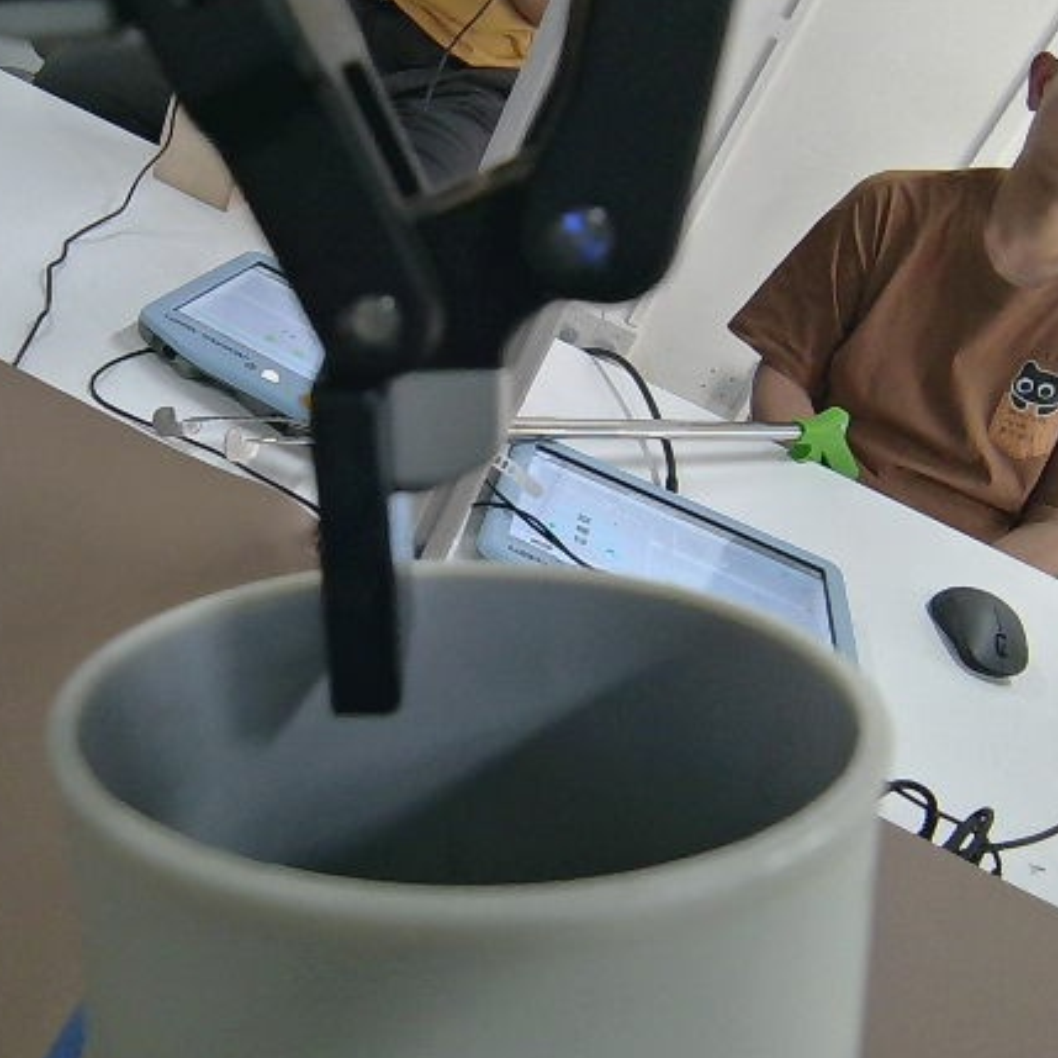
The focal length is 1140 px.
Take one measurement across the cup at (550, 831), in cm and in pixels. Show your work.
Actual span ≈ 7.5 cm
Opposite edges: (72, 831), (874, 831)
Span in pixels = 874 − 72 = 802 px
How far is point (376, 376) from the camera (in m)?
0.120
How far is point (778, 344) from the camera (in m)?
1.524
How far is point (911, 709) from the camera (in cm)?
88.9
